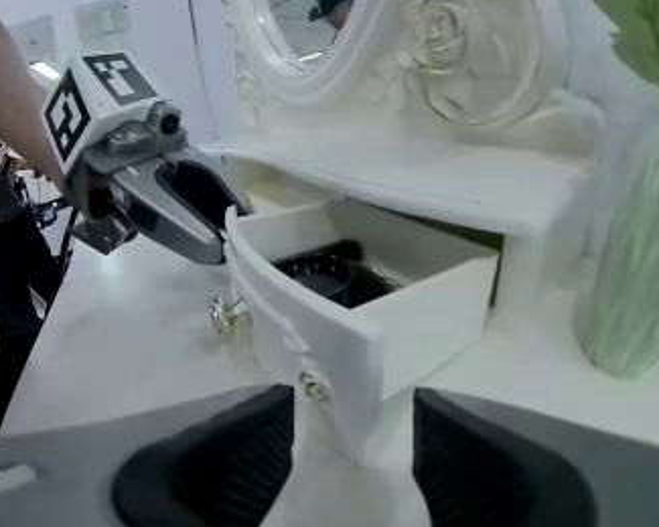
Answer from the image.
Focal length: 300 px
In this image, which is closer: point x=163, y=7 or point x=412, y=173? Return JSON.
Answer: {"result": "point x=412, y=173"}
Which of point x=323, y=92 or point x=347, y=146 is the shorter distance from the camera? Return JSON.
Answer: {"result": "point x=347, y=146"}
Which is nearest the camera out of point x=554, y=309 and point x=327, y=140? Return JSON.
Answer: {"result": "point x=554, y=309"}
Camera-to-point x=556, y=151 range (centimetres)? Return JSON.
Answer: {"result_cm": 18}
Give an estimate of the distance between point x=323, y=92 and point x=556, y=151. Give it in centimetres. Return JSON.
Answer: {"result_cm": 30}
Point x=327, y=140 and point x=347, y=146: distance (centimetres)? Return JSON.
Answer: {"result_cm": 8}
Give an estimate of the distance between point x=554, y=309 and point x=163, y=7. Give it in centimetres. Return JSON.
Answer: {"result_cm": 154}
